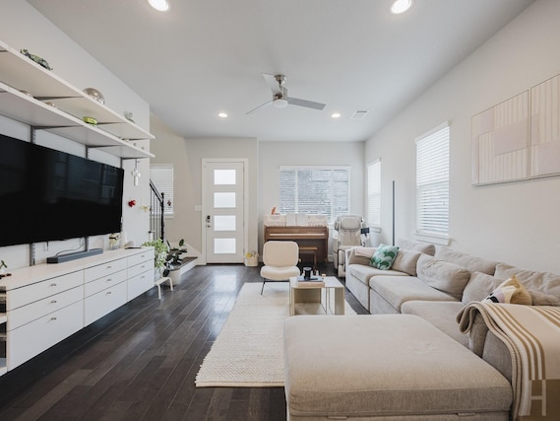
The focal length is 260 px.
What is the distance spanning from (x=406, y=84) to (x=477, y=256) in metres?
2.26

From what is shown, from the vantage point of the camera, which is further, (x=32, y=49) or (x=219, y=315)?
(x=219, y=315)

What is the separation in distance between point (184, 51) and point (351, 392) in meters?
3.15

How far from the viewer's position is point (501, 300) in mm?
1569

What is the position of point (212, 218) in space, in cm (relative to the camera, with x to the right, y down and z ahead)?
(-153, 17, 577)

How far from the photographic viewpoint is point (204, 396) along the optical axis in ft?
5.46

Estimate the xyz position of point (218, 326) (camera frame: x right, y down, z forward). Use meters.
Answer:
(-0.63, 1.21, 2.67)

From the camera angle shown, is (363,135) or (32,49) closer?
(32,49)

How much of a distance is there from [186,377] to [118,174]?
2442 mm

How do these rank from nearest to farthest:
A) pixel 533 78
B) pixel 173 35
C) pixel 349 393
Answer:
pixel 349 393 < pixel 533 78 < pixel 173 35

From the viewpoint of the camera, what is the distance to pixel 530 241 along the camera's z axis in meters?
2.06

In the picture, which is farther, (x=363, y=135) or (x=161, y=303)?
(x=363, y=135)

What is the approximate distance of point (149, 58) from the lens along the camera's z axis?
2.78 m

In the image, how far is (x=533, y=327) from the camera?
1.17 metres

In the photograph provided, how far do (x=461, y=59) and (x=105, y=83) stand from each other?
401cm

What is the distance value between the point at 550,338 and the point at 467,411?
489 millimetres

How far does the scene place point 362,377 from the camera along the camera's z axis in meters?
1.12

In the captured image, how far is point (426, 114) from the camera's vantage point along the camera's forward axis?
3497mm

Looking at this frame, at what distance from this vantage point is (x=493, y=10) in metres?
2.05

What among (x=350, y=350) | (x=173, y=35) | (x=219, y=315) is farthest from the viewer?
(x=219, y=315)

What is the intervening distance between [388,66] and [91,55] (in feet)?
10.7

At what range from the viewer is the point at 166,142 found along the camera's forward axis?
581 cm

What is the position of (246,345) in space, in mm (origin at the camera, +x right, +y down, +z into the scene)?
(-294, 1188, 2257)
